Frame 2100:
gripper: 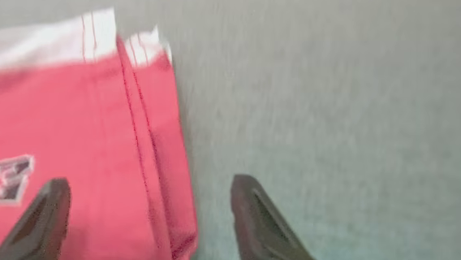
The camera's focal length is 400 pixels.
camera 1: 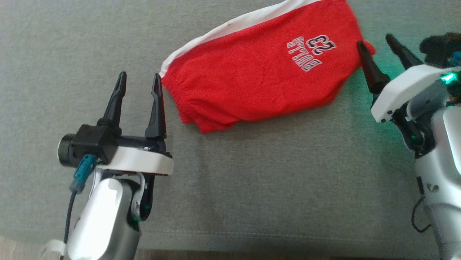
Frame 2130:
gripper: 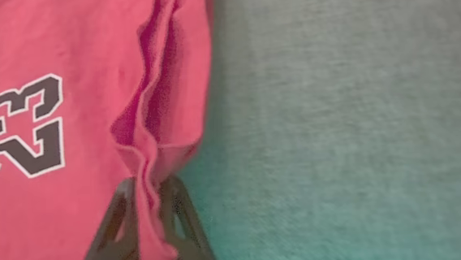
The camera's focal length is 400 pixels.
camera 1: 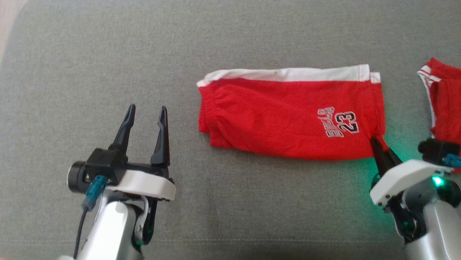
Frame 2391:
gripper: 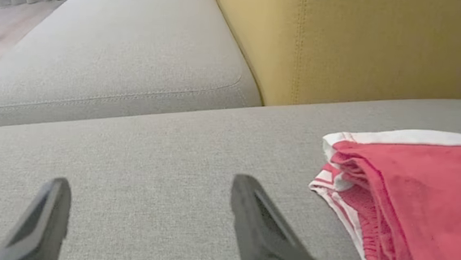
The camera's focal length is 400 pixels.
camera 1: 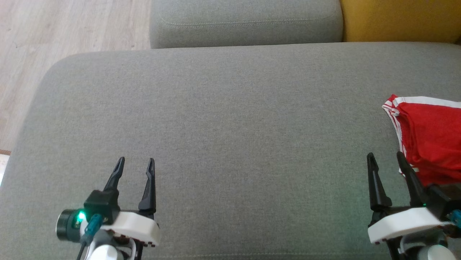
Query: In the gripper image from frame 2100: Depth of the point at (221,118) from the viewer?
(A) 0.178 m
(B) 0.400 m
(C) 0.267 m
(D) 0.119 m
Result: (A)
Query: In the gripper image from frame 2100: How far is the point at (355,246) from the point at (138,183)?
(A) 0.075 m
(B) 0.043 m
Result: (A)
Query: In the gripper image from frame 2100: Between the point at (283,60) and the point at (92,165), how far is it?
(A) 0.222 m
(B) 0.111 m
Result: (B)
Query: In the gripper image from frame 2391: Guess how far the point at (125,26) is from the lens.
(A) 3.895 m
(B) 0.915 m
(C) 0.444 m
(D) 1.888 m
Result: (B)
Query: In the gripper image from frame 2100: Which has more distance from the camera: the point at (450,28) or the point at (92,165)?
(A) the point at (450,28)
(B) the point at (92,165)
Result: (A)
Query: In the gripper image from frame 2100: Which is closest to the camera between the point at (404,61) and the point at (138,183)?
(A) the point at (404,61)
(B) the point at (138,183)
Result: (B)
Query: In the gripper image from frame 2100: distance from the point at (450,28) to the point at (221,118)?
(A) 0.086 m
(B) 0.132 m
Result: (B)
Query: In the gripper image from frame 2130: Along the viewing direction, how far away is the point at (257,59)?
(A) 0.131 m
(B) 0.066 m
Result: (A)
